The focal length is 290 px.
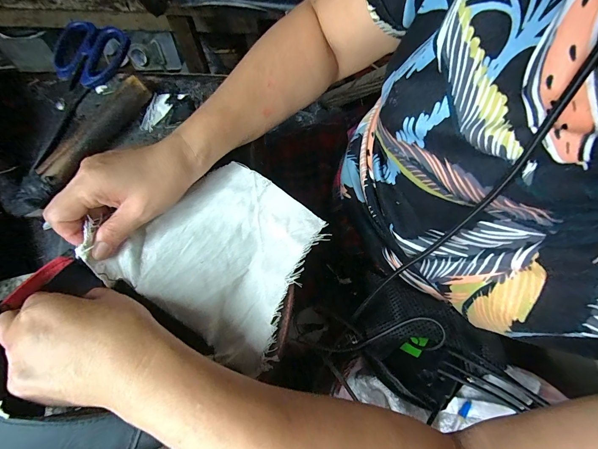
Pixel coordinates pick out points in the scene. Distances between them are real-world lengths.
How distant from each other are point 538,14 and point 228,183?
0.249 meters

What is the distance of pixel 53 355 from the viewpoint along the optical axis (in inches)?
6.86

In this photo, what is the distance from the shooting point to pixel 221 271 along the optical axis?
0.265m

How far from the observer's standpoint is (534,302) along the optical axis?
18.5 cm

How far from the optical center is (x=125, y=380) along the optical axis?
169mm

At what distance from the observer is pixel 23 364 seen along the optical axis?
174mm

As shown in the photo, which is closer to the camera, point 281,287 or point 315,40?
point 281,287

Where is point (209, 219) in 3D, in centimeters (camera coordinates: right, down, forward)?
(-8.6, -0.5, 27.6)

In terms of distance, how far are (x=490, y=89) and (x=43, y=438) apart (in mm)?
347

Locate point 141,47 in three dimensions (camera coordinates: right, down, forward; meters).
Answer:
(-0.462, -0.519, 0.850)

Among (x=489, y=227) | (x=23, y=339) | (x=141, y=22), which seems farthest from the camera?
(x=141, y=22)

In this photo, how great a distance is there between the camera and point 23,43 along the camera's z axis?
86.7 centimetres

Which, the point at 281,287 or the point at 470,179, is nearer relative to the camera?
the point at 470,179

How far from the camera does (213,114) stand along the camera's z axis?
26.7cm

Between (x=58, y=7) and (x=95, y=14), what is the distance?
9.2cm

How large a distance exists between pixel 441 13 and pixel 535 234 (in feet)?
0.517

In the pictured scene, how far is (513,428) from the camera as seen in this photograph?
0.168 metres

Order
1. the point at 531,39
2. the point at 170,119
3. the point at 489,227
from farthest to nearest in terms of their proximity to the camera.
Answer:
the point at 170,119 > the point at 489,227 > the point at 531,39

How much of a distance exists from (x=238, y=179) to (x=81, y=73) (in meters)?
0.234

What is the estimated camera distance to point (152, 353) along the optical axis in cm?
17.5

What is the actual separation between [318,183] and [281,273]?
28.2 cm

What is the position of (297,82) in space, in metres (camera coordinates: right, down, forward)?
(-0.002, -0.145, 0.296)

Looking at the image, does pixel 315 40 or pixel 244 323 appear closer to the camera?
pixel 244 323
